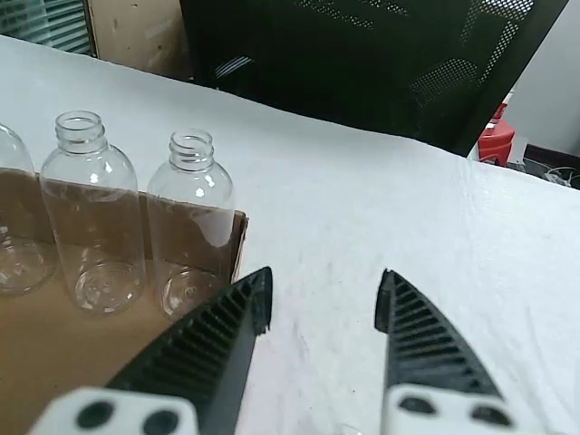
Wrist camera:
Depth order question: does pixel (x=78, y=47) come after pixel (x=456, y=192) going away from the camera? yes
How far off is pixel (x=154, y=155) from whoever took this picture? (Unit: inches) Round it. I'd estimate 14 in.
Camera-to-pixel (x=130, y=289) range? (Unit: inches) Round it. 9 in or so.
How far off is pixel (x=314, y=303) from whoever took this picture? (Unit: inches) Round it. 10 in or so.
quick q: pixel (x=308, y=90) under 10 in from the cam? no
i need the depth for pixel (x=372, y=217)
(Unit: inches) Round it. I'd estimate 13 in.
